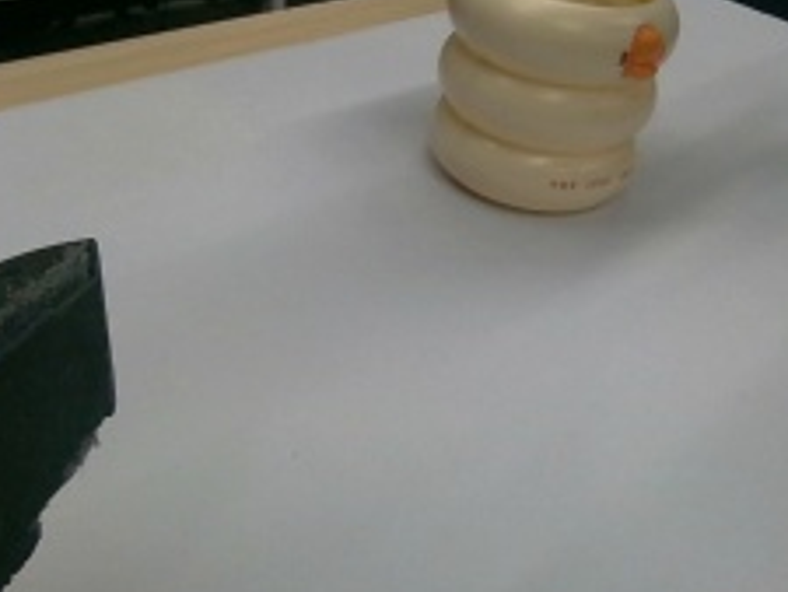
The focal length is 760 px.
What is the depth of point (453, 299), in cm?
29.4
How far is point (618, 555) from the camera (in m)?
0.21
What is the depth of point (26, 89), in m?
0.43
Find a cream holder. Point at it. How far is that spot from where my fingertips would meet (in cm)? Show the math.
Where the fingertips would meet: pixel (482, 260), depth ≈ 11.2 cm
Cream holder: pixel (558, 43), depth ≈ 30.2 cm
Ahead = object depth − fingertip depth = 30.2 − 11.2 = 19.0 cm
Right of the fingertips ≈ 4.8 cm
Down from the fingertips ≈ -7.5 cm
Total distance = √(ahead² + right² + down²) = √(19.0² + 4.8² + (-7.5)²) = 21.0 cm
